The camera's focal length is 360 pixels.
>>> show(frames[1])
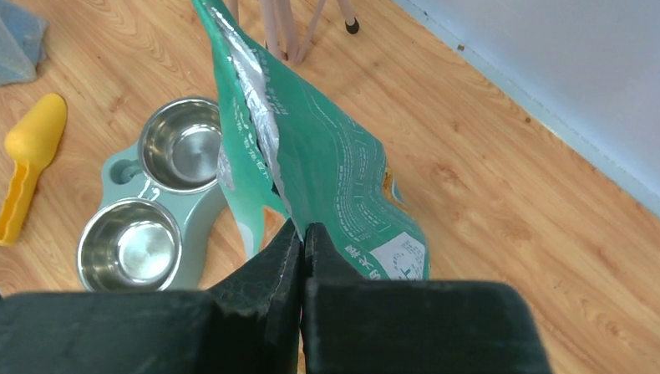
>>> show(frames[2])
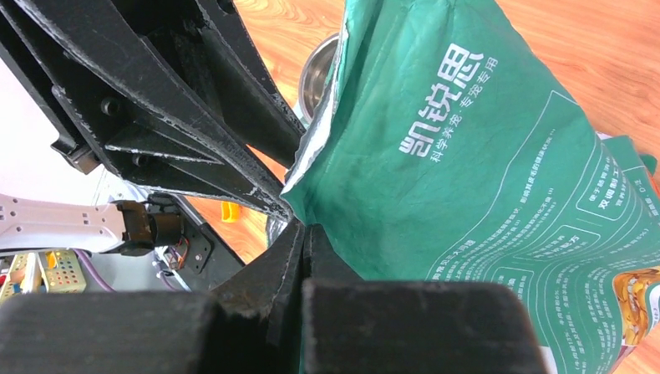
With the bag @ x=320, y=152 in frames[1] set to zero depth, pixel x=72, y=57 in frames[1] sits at 392 millimetres.
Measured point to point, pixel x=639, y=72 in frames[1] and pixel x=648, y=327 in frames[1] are 307 millimetres apart.
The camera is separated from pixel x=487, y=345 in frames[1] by 31 millimetres.
